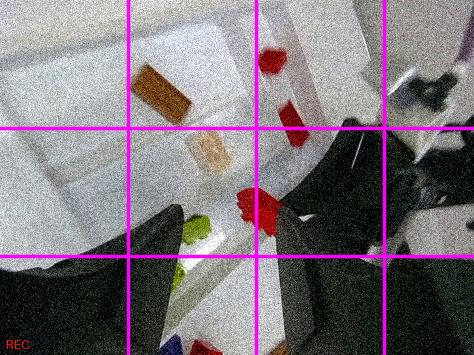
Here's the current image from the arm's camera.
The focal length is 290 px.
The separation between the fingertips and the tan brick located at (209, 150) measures 18.2 centimeters.
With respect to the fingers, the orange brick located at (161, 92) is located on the left.
